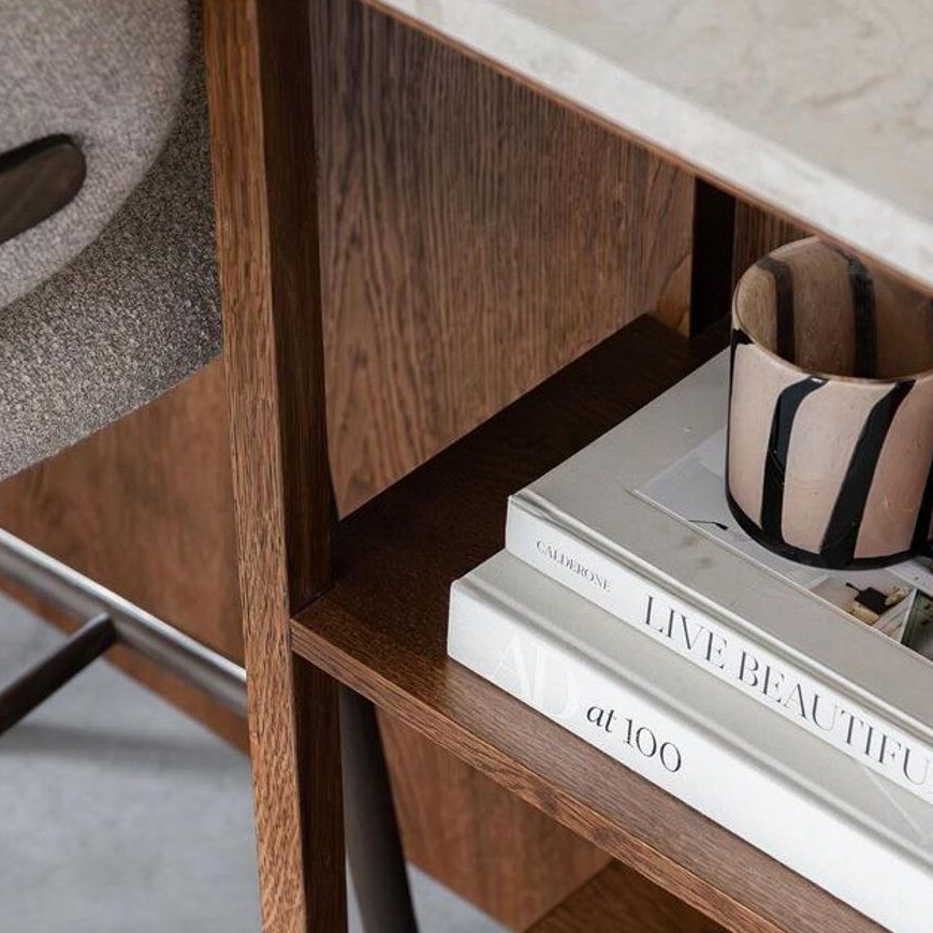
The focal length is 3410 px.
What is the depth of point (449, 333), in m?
1.811
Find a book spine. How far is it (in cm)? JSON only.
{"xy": [772, 813], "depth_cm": 136.9}
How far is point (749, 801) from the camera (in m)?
1.374
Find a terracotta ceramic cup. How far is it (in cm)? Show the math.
Position in the image: (843, 407)
Opposite edges: (843, 252), (843, 565)
Span in the image = 565 − 252 = 313 px
True span ≈ 12.8 cm
Distance = focal length × true span / span in the image = 3410 × 12.8 / 313 = 139.5 cm
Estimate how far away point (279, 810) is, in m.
1.573
